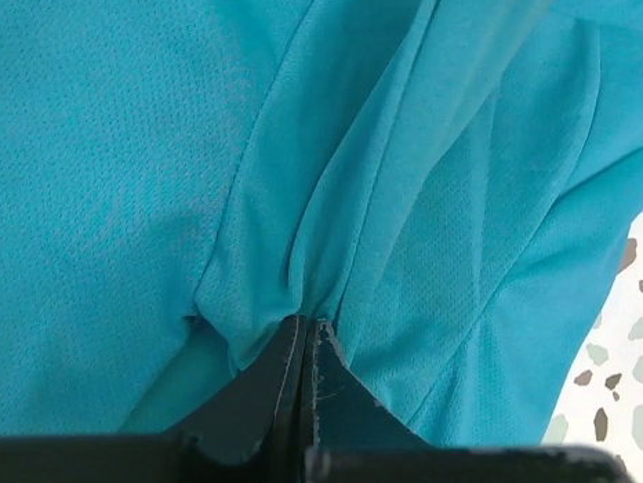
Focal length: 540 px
Q: Find the depth of the teal t-shirt near 94,112.
A: Roughly 14 centimeters.
Q: Can you tell how far the spot at 591,254 is from the camera?
A: It's about 19 centimeters away.
Q: Could you work out the distance between the spot at 591,254 and the teal t-shirt near 94,112?
A: Around 17 centimeters, point to point.
Q: Give the range difference of the spot at 537,37 relative to the spot at 242,55.
A: 5 centimeters behind.
